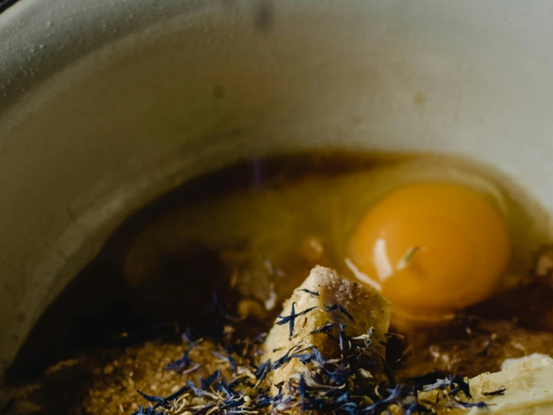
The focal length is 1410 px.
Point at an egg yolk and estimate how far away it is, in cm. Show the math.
Pixel: (431, 249)
Endpoints: (348, 252), (511, 246)
Size in pixels = sqrt((511 - 348)**2 + (252 - 246)**2) = 163 px
Real size ~ 4.1 cm
Distance from the camera = focal length * real size / size in pixels = 1410 * 4.1 / 163 = 35.5 cm
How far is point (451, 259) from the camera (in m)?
0.350
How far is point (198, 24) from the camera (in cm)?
34.1
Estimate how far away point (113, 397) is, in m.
0.323
